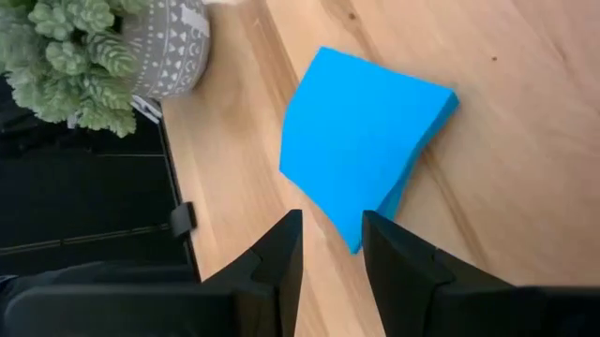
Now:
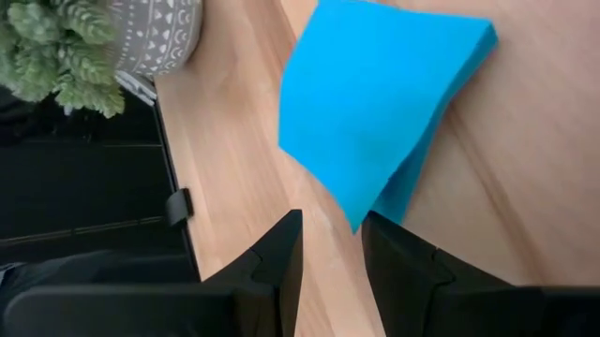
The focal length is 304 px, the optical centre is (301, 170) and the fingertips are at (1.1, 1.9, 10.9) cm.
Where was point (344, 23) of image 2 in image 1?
[340, 72]
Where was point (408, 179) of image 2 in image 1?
[392, 204]
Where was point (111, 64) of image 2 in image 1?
[128, 90]
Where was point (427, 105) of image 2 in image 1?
[405, 150]
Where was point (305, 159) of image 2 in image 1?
[305, 185]
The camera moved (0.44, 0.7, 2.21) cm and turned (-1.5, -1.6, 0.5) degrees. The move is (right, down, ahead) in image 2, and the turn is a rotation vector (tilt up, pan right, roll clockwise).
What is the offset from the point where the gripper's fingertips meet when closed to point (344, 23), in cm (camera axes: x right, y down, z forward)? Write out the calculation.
Same point in image 1: (340, 72)
Lens distortion: small
With the camera's turn undone = (340, 72) rotated by (1.5, 1.6, -0.5) degrees = (348, 62)
Shift in y = 62 - 23 = 39 px
Pixels from centre = 62 - 170 = -108 px
Depth = (focal length * move down - pixels from centre * move ahead) / shift = (304 * 0.7 - (-108) * 2.21) / 39 = (212.8 - (-238.68)) / 39 = 451.48 / 39 = 11.6 cm
Right of the camera = (x - centre x) * depth / focal length = (344 - 301) * 11.6 / 304 = 1.6 cm
Down from the camera = (y - centre y) * depth / focal length = (23 - 170) * 11.6 / 304 = -5.6 cm
Offset = (right, down, depth) - fingertips = (1.6, -5.6, 11.6) - (1.1, 1.9, 10.9) = (0.5, -7.5, 0.7) cm
Would the fingertips close on that exact spot? no
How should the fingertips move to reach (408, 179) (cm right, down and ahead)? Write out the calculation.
Same point in image 1: (392, 204)
Lens distortion: small
With the camera's turn undone = (392, 204) rotated by (1.5, 1.6, -0.5) degrees = (401, 195)
Shift in y = 195 - 179 = 16 px
Pixels from centre = 195 - 170 = 25 px
Depth = (focal length * move down - pixels from centre * move ahead) / shift = (304 * 0.7 - 25 * 2.21) / 16 = (212.8 - 55.25) / 16 = 157.55 / 16 = 9.8 cm
Right of the camera = (x - centre x) * depth / focal length = (408 - 301) * 9.8 / 304 = 3.4 cm
Down from the camera = (y - centre y) * depth / focal length = (179 - 170) * 9.8 / 304 = 0.3 cm
Offset = (right, down, depth) - fingertips = (3.4, 0.3, 9.8) - (1.1, 1.9, 10.9) = (2.3, -1.6, -1.1) cm
Would the fingertips close on that exact spot? no
